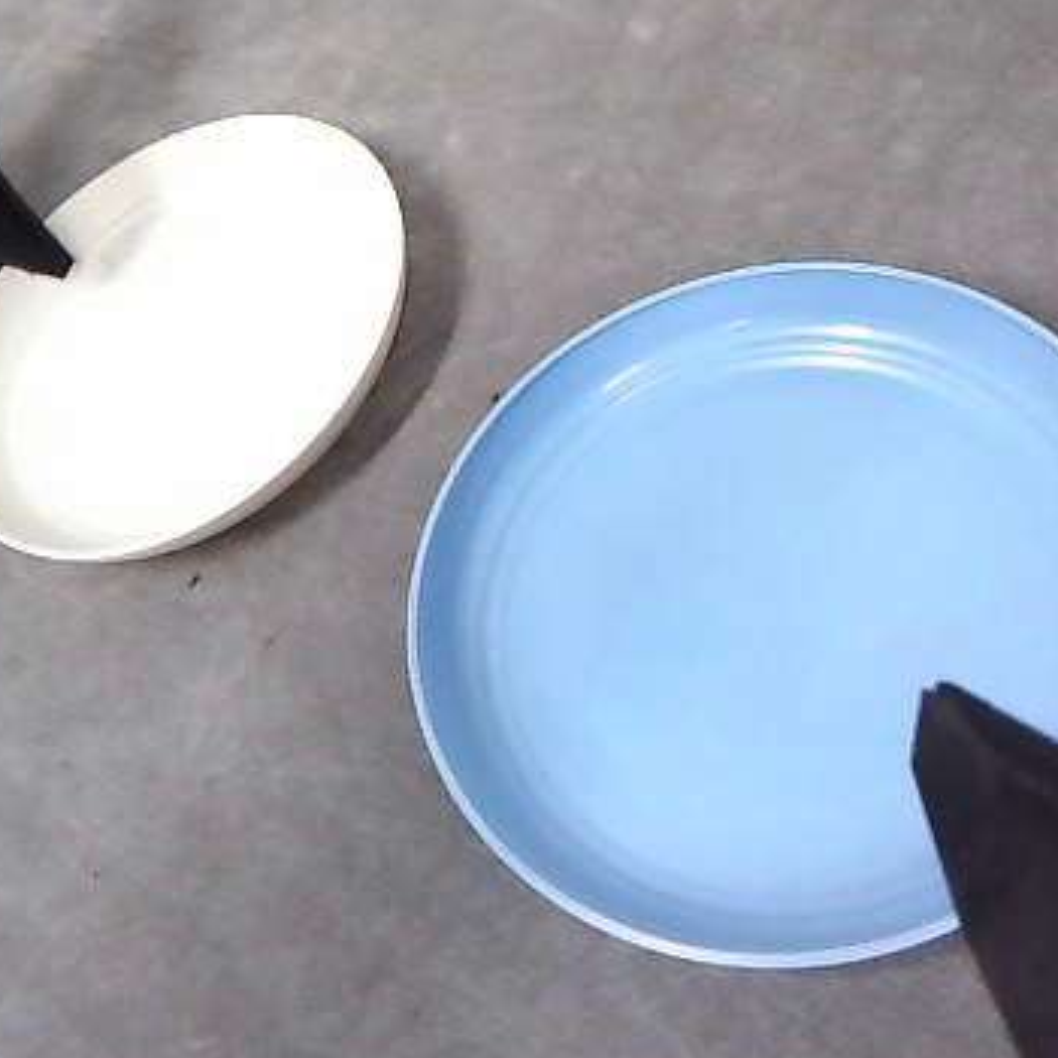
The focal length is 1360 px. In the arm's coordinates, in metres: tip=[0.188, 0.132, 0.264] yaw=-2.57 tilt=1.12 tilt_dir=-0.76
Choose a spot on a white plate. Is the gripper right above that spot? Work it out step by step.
White plate: pixel (182, 331)
Spot straight below the gripper: below the picture
Offset right in the picture ≈ -0.205 m
Offset up in the picture ≈ 0.306 m
Picture right, in the arm's axes = (cos(yaw), sin(yaw)) = (cos(-2.57), sin(-2.57)) = (-0.841, -0.541)
Picture up, in the arm's axes = (-sin(yaw), cos(yaw)) = (0.541, -0.841)
Move = offset right × picture right + offset up × picture up = -0.205 × (-0.841, -0.541) + 0.306 × (0.541, -0.841) = (0.338, -0.146) m
Goal = tip + move = (0.188, 0.132) + (0.338, -0.146) = (0.526, -0.014) m
Distance to move = √(0.338² + (-0.146)²) = 0.368 m
Lined up (within 0.02 m)? 0.368 ≥ 0.02, so no
